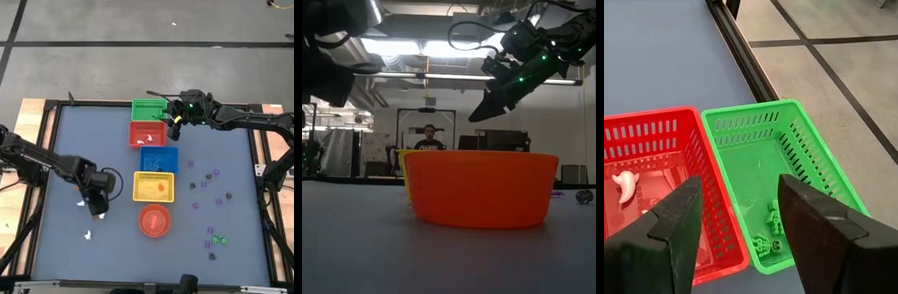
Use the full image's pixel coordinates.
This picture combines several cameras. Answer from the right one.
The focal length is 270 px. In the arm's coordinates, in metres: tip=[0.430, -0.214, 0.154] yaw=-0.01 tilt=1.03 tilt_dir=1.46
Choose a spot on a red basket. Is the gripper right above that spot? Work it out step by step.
Red basket: pixel (649, 188)
Spot straight below the gripper: (694, 275)
Offset right in the image ~ -0.049 m
Offset up in the image ~ 0.078 m
Image right, in the arm's axes = (cos(yaw), sin(yaw)) = (cos(-0.01), sin(-0.01)) = (1.000, -0.010)
Image up, in the arm's axes = (-sin(yaw), cos(yaw)) = (0.010, 1.000)
Move = offset right * image right + offset up * image up = -0.049 * (1.000, -0.010) + 0.078 * (0.010, 1.000) = (-0.048, 0.078) m
New position = tip + move = (0.430, -0.214) + (-0.048, 0.078) = (0.382, -0.136) m
Distance to move = sqrt((-0.048)**2 + 0.078**2) = 0.092 m
Lined up (within 0.02 m)? 0.092 >= 0.02, so no
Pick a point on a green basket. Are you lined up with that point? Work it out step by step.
Green basket: pixel (780, 155)
Spot straight below the gripper: (694, 275)
Offset right in the image ~ 0.094 m
Offset up in the image ~ 0.132 m
Image right, in the arm's axes = (cos(yaw), sin(yaw)) = (cos(-0.01), sin(-0.01)) = (1.000, -0.010)
Image up, in the arm's axes = (-sin(yaw), cos(yaw)) = (0.010, 1.000)
Move = offset right * image right + offset up * image up = 0.094 * (1.000, -0.010) + 0.132 * (0.010, 1.000) = (0.095, 0.131) m
New position = tip + move = (0.430, -0.214) + (0.095, 0.131) = (0.525, -0.083) m
Distance to move = sqrt(0.095**2 + 0.131**2) = 0.162 m
Lined up (within 0.02 m)? 0.162 >= 0.02, so no
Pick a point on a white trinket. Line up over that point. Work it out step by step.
White trinket: pixel (623, 184)
Spot straight below the gripper: (694, 275)
Offset right in the image ~ -0.073 m
Offset up in the image ~ 0.073 m
Image right, in the arm's axes = (cos(yaw), sin(yaw)) = (cos(-0.01), sin(-0.01)) = (1.000, -0.010)
Image up, in the arm's axes = (-sin(yaw), cos(yaw)) = (0.010, 1.000)
Move = offset right * image right + offset up * image up = -0.073 * (1.000, -0.010) + 0.073 * (0.010, 1.000) = (-0.072, 0.074) m
New position = tip + move = (0.430, -0.214) + (-0.072, 0.074) = (0.358, -0.140) m
Distance to move = sqrt((-0.072)**2 + 0.074**2) = 0.103 m
Lined up before the move (within 0.02 m)? 0.103 >= 0.02, so no
